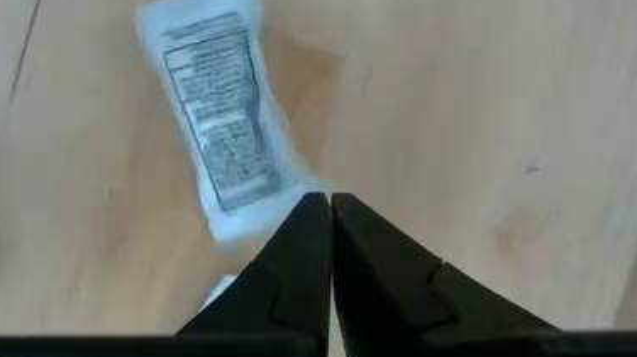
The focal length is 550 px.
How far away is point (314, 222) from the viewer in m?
0.091

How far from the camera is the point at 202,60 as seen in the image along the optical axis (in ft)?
0.439

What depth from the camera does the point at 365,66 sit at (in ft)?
0.453

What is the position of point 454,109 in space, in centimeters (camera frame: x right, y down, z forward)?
(3.4, -1.8, 14.1)

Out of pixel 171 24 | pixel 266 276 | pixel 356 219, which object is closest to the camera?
pixel 266 276

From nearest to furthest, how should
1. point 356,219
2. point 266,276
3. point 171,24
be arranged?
point 266,276 < point 356,219 < point 171,24

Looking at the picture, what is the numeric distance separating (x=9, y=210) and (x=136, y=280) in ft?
0.121

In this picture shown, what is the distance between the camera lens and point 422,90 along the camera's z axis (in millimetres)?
140

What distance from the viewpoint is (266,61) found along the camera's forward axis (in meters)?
0.136

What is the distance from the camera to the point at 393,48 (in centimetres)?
13.8

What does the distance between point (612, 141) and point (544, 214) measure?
2.6 centimetres

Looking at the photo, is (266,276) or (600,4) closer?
(266,276)

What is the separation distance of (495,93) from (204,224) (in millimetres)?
81

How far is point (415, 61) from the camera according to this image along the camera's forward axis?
0.455 ft

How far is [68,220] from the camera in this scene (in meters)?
0.139

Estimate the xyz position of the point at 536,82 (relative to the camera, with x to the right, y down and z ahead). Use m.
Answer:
(0.055, -0.025, 0.142)

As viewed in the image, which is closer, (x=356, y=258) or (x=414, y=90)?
(x=356, y=258)

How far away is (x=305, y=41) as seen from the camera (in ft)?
0.446

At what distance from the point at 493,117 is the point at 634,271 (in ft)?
0.184

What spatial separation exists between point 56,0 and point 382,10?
0.081 m

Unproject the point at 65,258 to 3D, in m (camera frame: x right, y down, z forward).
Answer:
(-0.065, 0.020, 0.141)
